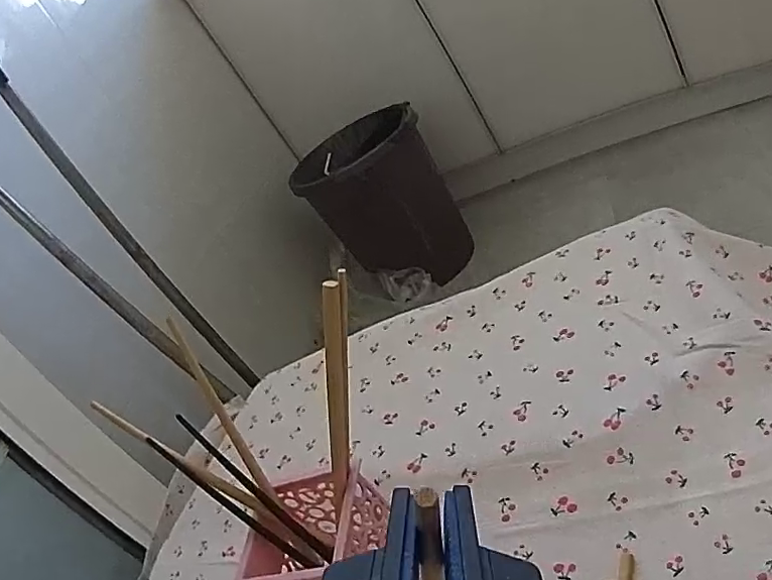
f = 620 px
<question>Which way, right or left, should you tell someone standing in front of the camera and facing it to turn so the floral cloth seen at (652, 388) is straight ahead?
Options: left | right</question>
<answer>left</answer>
<question>To centre the floral cloth seen at (652, 388) in a zoomed-in view, which direction should the image itself be dragged, right or left?
Options: left | right</question>
<answer>left</answer>
